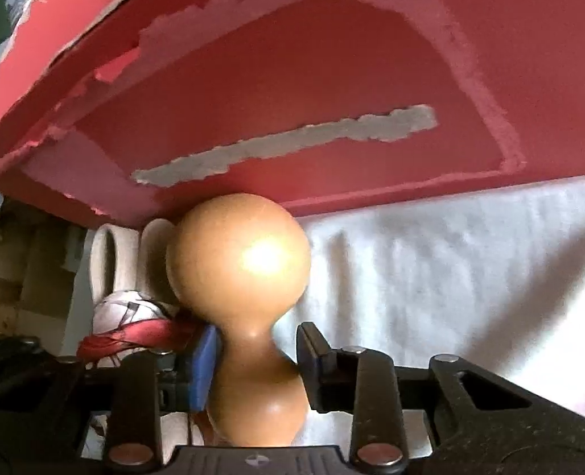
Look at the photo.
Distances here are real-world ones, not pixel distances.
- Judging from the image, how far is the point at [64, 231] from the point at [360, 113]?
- 1.312 metres
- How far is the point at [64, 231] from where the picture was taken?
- 1.201 metres
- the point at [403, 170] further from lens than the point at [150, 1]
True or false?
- true
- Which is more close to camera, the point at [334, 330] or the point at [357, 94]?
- the point at [357, 94]
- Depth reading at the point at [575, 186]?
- 0.128 metres
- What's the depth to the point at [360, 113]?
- 0.113 metres
